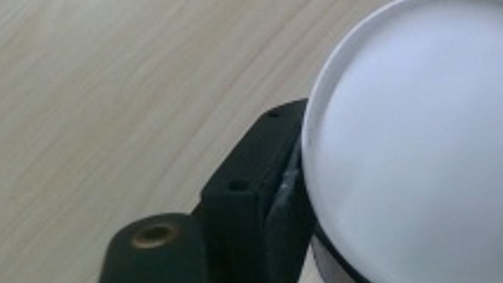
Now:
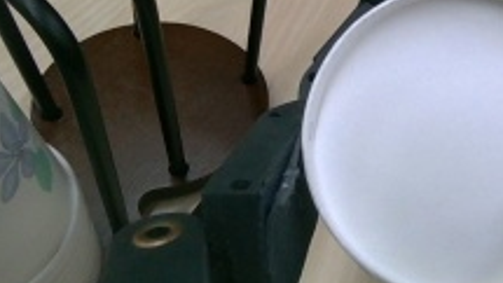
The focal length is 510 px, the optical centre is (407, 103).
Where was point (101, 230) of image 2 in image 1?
hidden
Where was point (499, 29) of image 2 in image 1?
moved
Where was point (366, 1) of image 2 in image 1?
moved
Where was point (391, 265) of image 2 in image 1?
moved
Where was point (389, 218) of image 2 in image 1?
moved
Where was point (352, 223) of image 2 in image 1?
moved
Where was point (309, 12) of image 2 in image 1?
out of view
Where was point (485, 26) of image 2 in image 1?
moved
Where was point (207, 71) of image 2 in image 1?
out of view
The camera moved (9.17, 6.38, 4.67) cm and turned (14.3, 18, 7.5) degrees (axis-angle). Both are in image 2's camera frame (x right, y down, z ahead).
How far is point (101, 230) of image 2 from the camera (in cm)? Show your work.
In image 1: hidden, so can't triangulate
Estimated depth ≈ 20.4 cm
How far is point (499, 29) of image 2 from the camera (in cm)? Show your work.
In image 1: it moved, so can't triangulate
Estimated depth ≈ 8.6 cm
